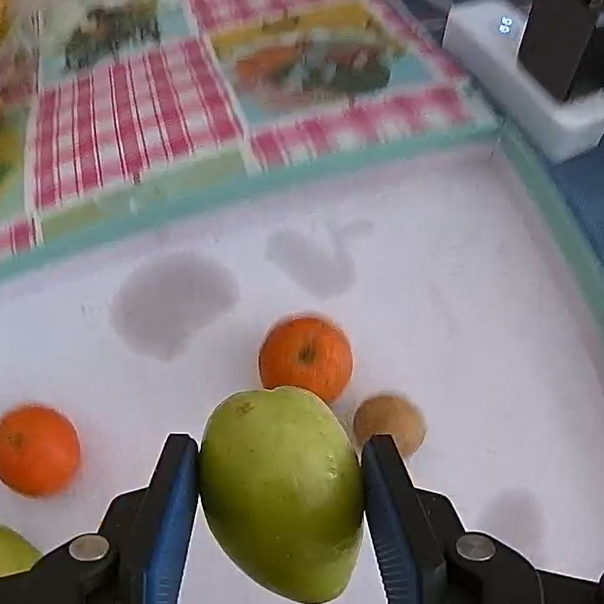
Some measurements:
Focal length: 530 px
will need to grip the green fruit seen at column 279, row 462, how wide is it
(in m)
0.036 m
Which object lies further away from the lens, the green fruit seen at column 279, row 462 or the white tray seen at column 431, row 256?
The white tray
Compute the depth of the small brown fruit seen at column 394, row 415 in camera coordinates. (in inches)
7.4 in
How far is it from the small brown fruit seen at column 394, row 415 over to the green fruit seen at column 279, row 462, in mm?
88 mm
